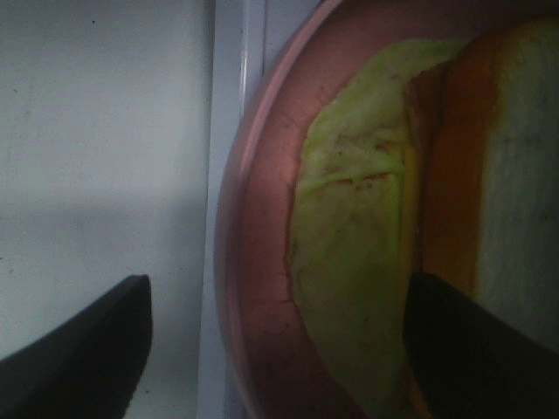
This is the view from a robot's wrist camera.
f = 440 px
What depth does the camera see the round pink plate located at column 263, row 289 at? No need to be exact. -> 153 millimeters
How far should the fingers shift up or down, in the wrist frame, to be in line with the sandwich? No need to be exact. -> up: 8 millimeters
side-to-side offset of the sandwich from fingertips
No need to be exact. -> right: 34 millimeters
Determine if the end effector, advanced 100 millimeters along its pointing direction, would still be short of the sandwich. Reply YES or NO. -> NO
